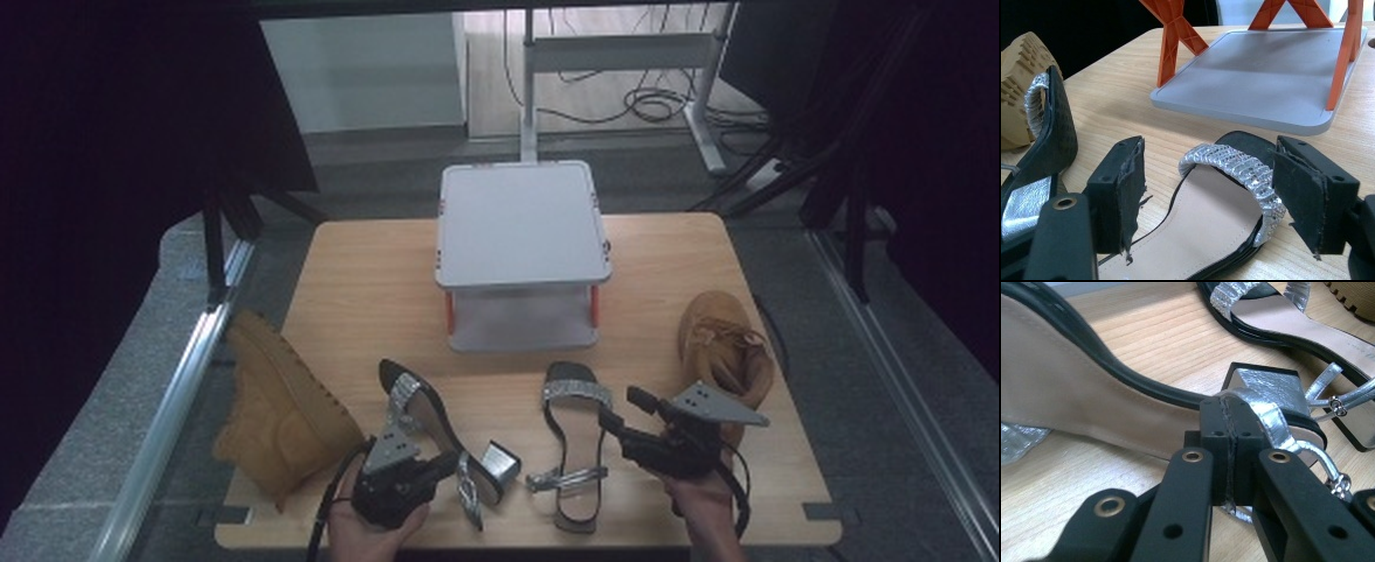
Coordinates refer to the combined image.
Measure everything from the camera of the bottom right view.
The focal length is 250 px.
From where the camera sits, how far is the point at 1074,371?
125mm

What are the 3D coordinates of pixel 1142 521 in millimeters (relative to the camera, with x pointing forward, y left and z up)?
(64, 11, -25)

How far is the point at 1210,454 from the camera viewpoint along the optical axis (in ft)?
0.253

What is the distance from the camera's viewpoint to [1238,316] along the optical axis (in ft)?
0.781

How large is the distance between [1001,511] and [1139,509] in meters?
0.118

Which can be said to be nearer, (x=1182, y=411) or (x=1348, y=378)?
(x=1182, y=411)

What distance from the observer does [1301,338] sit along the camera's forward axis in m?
0.214

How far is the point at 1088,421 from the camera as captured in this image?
0.495ft

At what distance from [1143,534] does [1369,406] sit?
0.191 m

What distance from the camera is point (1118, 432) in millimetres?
150

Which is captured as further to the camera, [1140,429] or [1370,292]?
[1370,292]

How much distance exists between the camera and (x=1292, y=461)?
0.073 m

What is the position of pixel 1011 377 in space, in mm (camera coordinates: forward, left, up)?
(129, 86, 22)

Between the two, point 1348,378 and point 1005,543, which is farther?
point 1348,378

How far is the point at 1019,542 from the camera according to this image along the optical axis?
133mm

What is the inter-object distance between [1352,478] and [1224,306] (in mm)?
181

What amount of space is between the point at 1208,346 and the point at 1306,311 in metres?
0.151
